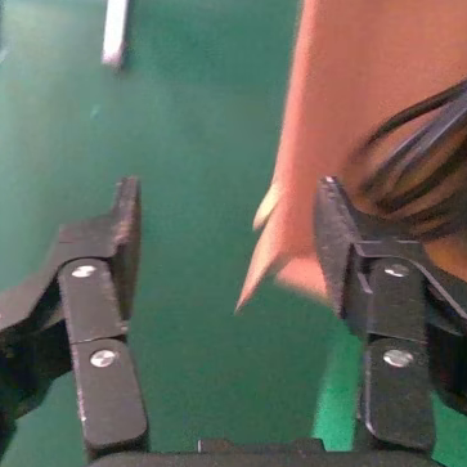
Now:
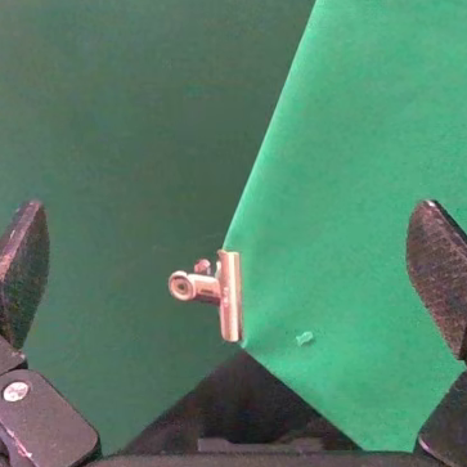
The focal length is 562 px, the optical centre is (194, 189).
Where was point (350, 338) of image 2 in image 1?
out of view
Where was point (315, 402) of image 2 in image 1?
out of view
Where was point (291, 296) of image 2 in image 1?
out of view
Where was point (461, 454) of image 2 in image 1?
on the gripper
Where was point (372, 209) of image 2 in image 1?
out of view
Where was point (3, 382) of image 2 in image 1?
on the gripper
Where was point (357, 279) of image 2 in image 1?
out of view
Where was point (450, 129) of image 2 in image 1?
out of view
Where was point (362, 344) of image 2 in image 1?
out of view
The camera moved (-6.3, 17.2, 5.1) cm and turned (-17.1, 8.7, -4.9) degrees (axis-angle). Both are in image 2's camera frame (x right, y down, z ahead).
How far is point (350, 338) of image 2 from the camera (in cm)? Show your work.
In image 1: out of view, so can't triangulate
Estimated depth: about 37.8 cm
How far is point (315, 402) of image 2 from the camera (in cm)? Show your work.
In image 1: out of view, so can't triangulate
Estimated depth: about 41.0 cm
